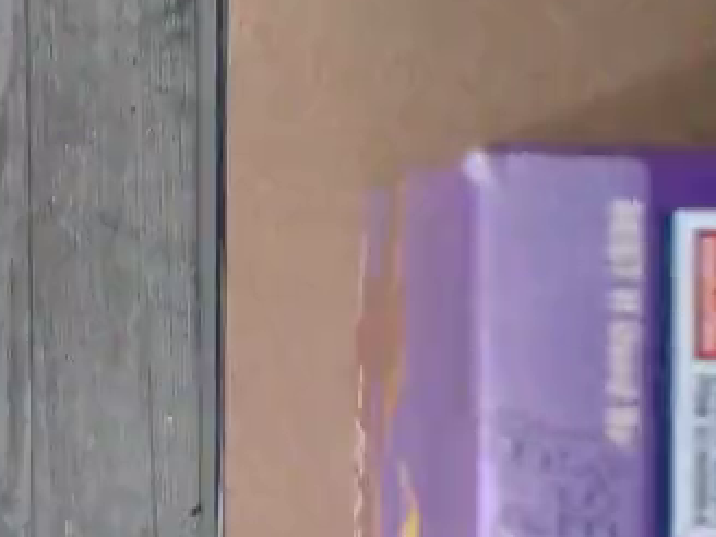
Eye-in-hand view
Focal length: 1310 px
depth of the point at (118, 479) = 37 cm
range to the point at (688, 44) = 30 cm
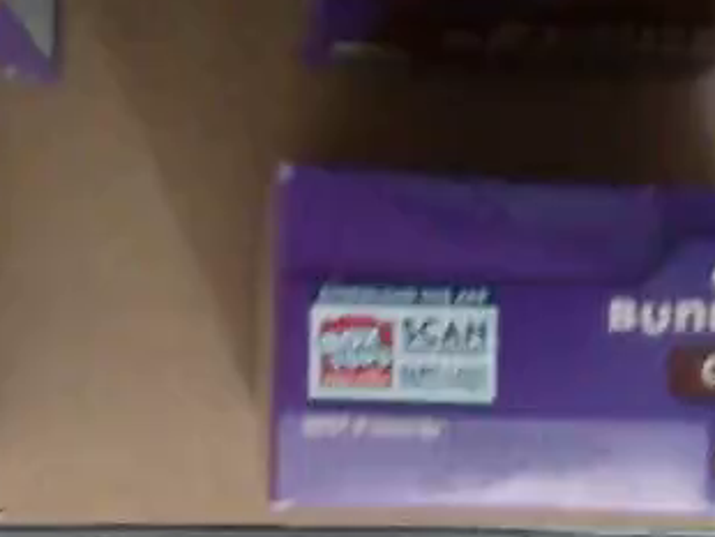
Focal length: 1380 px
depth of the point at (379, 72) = 39 cm
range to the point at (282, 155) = 39 cm
